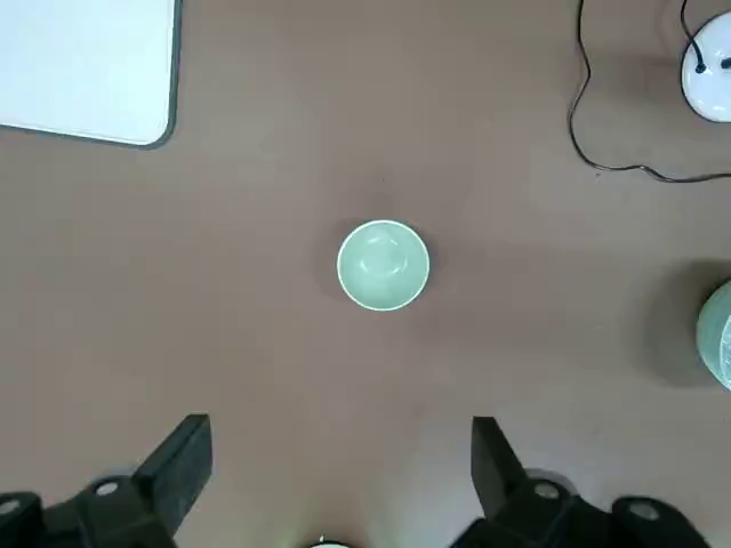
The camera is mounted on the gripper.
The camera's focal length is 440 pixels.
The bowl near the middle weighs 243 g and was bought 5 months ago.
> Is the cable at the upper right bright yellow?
No, it's black.
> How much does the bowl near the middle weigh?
It weighs 243 g.
> Please tell me the depth of the small bowl at pixel (383, 265) as seen from the camera.
61.8 cm
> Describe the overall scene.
A plain brownish surface is seen from above with a few objects spread around it. A pale green bowl sits near the middle, with a white board in the upper left, a black cable and round white object in the upper right, and a light green container cut off at the right edge. Black gripper parts reach in from the bottom.
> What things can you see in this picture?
A green bowl, part of a white board with a grey edge, a black cable, a round white object, part of a light green container and two black gripper parts.
